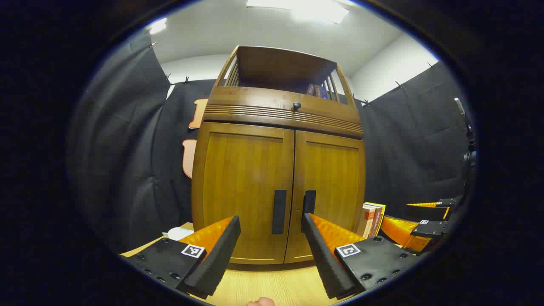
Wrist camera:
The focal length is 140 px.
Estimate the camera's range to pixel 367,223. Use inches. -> 15.7 in
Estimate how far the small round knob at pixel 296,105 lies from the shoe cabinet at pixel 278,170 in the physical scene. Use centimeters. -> 23.8 cm
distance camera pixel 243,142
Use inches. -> 14.7 in
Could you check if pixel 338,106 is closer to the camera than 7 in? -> no
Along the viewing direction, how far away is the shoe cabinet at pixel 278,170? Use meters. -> 0.375 m
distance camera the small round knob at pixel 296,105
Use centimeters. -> 40.4 cm
